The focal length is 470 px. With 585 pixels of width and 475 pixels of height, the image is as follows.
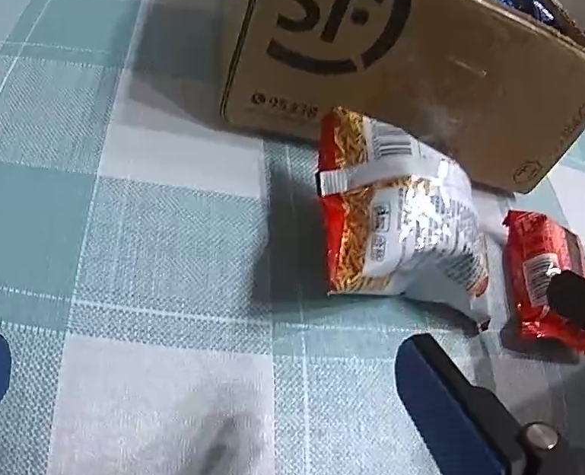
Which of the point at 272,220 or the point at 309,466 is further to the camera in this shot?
the point at 272,220

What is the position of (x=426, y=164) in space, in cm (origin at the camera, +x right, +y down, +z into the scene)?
(5.5, -2.9, 18.4)

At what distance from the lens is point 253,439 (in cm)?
16.0

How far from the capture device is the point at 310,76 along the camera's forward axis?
207 millimetres

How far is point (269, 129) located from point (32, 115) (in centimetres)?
12.3

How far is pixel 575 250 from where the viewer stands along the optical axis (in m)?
0.230

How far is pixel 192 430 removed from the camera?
154 millimetres

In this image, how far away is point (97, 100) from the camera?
22.0 cm

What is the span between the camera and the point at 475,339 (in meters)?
0.218

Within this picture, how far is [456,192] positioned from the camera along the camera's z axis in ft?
0.608

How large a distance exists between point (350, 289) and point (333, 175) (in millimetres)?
50

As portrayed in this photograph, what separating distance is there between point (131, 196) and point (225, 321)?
0.070 m

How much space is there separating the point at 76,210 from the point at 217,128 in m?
0.088

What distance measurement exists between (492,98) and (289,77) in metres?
0.107

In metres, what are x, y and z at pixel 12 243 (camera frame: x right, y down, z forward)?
(-0.114, 0.004, 0.165)

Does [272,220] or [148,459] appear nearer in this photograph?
[148,459]

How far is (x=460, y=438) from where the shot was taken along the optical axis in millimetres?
82

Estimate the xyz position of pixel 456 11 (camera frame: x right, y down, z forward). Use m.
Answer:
(0.076, -0.096, 0.178)

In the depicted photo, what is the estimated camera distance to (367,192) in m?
0.183

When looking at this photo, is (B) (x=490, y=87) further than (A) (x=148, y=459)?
Yes

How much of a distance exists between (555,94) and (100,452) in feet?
0.879
